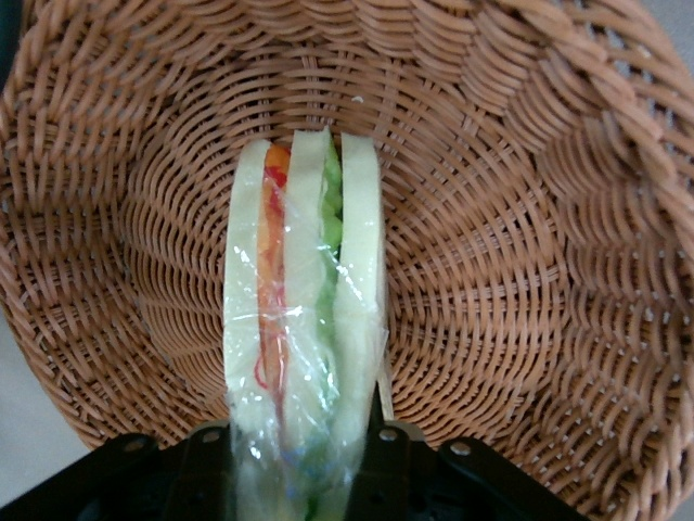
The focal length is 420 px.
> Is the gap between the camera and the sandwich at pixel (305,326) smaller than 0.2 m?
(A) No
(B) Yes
B
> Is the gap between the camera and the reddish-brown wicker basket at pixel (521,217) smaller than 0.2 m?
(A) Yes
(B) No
A
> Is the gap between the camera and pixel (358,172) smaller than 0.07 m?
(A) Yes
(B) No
B
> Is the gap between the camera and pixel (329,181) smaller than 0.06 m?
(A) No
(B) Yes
A
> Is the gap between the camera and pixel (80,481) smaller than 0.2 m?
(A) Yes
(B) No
A
